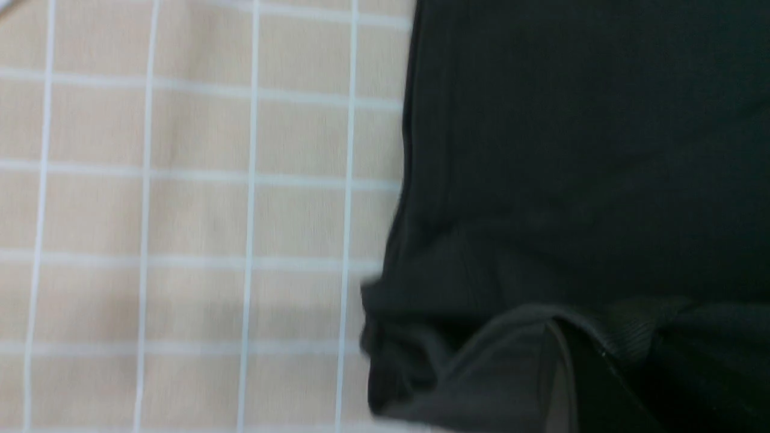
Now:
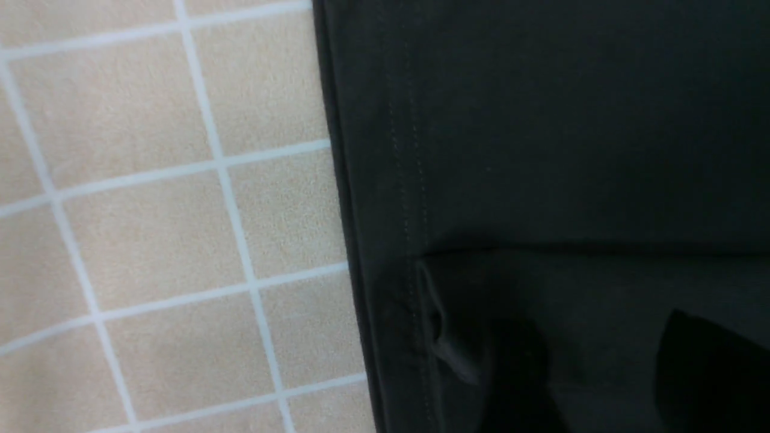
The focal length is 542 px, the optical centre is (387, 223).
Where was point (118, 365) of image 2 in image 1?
[257, 48]
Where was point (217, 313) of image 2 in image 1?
[328, 33]
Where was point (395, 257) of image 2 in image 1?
[444, 27]
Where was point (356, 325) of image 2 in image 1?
[408, 70]
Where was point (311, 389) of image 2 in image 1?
[371, 104]
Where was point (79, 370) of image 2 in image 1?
[232, 42]
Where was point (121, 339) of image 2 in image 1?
[265, 31]
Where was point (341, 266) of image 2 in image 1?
[409, 28]
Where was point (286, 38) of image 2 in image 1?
out of view
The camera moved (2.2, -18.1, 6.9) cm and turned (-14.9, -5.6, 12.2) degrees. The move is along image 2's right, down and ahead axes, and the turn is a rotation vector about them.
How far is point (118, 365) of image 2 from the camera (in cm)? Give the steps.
Match in image 1: (257, 48)
Lens distortion: small
With the camera's turn undone = (257, 48) rotated by (14.9, 5.6, -12.2) degrees = (247, -88)
Disparity in y = -88 - 365 = -453 px
Pixels from centre = -88 - 223 = -311 px
Depth = (focal length × move down - pixels from centre × move ahead) / disparity = (542 × (-18.1) - (-311) × 6.9) / (-453) = (-9810.2 - (-2145.9)) / (-453) = -7664.3 / (-453) = 16.9 cm
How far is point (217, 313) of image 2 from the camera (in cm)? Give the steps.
Match in image 1: (328, 33)
Lens distortion: small
With the camera's turn undone = (328, 33) rotated by (14.9, 5.6, -12.2) degrees = (317, -127)
Disparity in y = -127 - 313 = -440 px
Pixels from centre = -127 - 223 = -350 px
Depth = (focal length × move down - pixels from centre × move ahead) / disparity = (542 × (-18.1) - (-350) × 6.9) / (-440) = (-9810.2 - (-2415)) / (-440) = -7395.2 / (-440) = 16.8 cm
